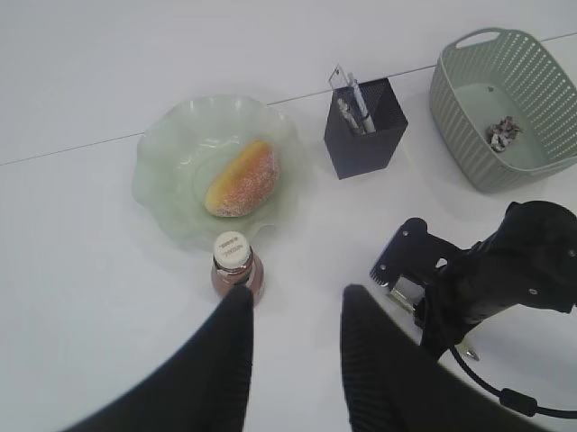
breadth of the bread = 0.063m
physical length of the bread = 0.111m
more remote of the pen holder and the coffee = the pen holder
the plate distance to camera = 0.581m
